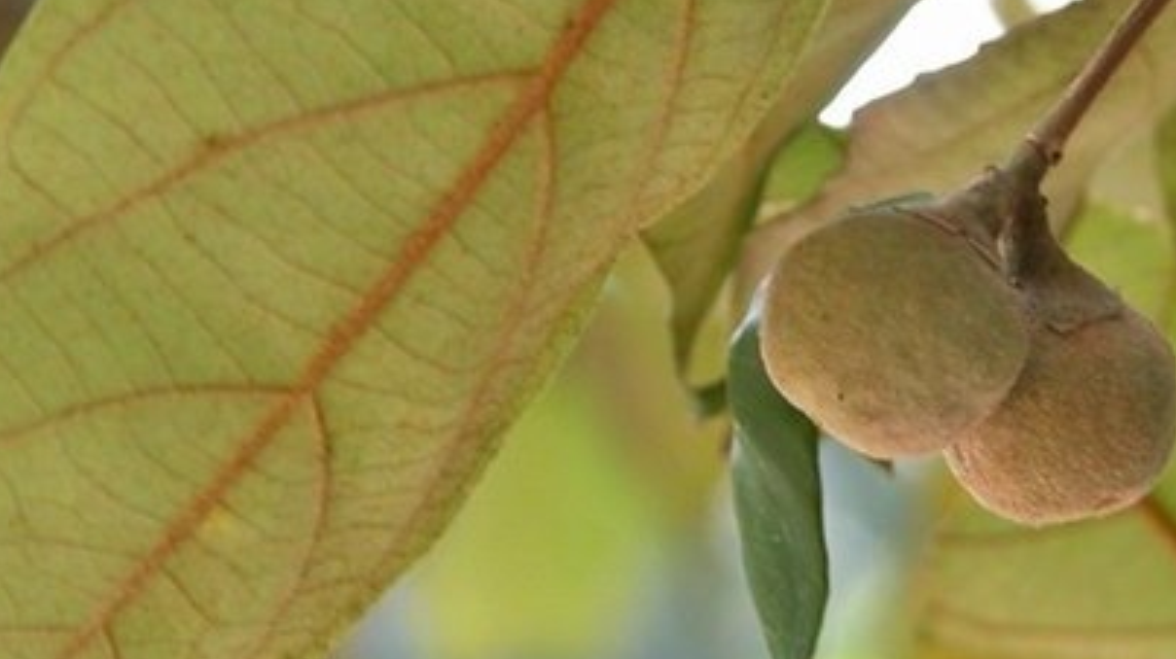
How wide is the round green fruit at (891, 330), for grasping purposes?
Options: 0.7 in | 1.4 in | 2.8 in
0.7 in

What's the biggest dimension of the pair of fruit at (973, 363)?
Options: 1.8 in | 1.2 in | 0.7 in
1.2 in

